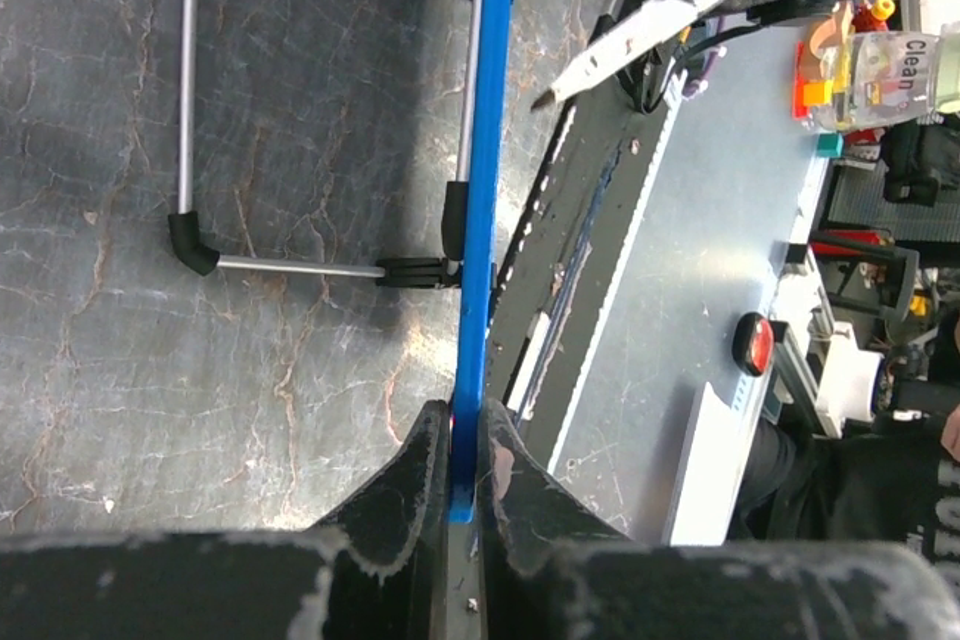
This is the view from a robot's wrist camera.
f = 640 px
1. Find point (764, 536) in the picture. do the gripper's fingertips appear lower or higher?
The gripper's fingertips are higher in the picture.
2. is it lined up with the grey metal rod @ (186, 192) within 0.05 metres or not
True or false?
False.
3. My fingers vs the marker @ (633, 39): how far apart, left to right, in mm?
Should be 41 millimetres right.
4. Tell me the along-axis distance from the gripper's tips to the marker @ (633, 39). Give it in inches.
About 2.8 inches along the axis.
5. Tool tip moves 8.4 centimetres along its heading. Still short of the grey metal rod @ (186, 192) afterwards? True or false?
True.
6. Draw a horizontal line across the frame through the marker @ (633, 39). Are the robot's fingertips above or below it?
In the frame, the robot's fingertips are below the marker @ (633, 39).
